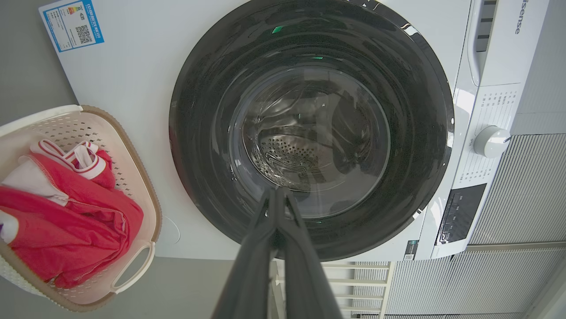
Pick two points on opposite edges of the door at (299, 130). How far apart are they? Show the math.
Physical span ≈ 42.2 cm
Opposite edges: (170, 130), (453, 130)
Span in pixels = 453 − 170 = 283 px
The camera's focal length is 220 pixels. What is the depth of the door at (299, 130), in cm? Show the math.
Depth = focal length × physical span ÷ span in pixels = 220 × 42.2 ÷ 283 = 32.8 cm
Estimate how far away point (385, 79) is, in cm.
29.8
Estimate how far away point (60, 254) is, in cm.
28.0
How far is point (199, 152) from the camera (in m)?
0.360
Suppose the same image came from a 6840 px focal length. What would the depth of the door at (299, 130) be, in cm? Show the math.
Depth = focal length × physical span ÷ span in pixels = 6840 × 42.2 ÷ 283 = 1020.0 cm
